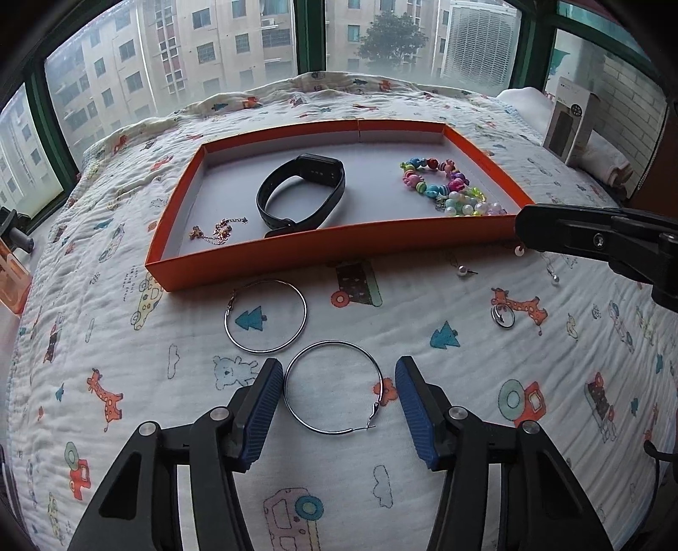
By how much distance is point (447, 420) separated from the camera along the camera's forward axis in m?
0.073

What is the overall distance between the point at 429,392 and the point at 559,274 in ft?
0.584

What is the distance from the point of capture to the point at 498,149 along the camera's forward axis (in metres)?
0.297

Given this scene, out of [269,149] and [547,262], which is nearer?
[547,262]

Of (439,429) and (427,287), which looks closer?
(439,429)

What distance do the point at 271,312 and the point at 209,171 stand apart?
0.681 feet

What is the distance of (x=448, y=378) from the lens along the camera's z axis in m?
0.123

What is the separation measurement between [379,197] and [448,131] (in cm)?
16.9

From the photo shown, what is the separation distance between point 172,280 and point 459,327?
0.598ft

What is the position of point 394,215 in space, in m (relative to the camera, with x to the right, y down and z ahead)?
(0.043, -0.061, 0.193)

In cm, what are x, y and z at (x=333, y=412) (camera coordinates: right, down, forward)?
(-0.3, 5.6, 11.6)

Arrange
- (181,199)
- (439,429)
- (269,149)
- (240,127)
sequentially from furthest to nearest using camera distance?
1. (240,127)
2. (269,149)
3. (181,199)
4. (439,429)

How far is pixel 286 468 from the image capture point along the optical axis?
0.099 m

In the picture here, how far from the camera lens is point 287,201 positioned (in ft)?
0.672

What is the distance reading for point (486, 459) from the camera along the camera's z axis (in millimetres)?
53

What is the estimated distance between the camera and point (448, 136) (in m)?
0.263

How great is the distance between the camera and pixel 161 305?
0.150 m

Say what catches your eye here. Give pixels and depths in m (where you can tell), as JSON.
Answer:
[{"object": "small ring", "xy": [503, 316]}, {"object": "thin gold chain", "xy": [226, 232]}, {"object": "box", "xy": [569, 123]}, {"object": "orange tray", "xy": [331, 243], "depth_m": 0.150}, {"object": "black wristband", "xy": [303, 195], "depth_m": 0.208}]
